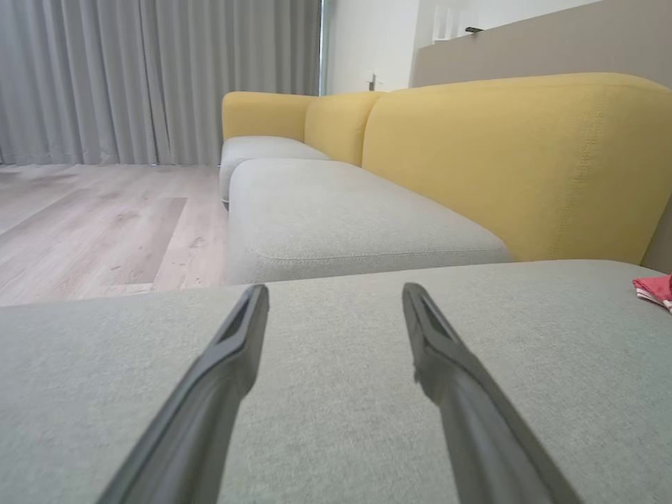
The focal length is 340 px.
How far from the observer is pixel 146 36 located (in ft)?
9.290

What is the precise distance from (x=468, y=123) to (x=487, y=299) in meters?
0.681

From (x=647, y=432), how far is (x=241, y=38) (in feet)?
11.874

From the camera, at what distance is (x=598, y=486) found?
0.172 meters

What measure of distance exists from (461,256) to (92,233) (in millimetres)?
1555

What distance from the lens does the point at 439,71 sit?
59.46 inches

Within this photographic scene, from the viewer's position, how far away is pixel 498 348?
276mm

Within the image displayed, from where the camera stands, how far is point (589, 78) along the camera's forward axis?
0.637m

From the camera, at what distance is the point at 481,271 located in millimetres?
456

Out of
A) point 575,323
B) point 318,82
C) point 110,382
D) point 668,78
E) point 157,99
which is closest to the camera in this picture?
point 110,382

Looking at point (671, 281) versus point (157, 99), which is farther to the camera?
point (157, 99)

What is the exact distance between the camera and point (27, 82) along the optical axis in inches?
106.22

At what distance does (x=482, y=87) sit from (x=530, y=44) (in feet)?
1.122

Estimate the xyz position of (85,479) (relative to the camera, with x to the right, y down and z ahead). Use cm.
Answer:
(-12.6, 11.4, 15.9)

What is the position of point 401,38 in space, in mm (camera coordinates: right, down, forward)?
(340, -1112, 1803)

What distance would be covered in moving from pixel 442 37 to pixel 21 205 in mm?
2348

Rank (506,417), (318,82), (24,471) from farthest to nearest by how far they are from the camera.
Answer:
(318,82), (24,471), (506,417)

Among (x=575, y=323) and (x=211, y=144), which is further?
(x=211, y=144)

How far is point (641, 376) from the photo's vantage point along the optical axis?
0.838ft

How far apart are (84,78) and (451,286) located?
3609 mm

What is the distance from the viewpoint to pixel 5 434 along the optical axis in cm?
18.0

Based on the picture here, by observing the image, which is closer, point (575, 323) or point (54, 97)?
point (575, 323)

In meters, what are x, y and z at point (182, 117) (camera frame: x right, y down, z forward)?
(-1.394, -1.225, 3.119)
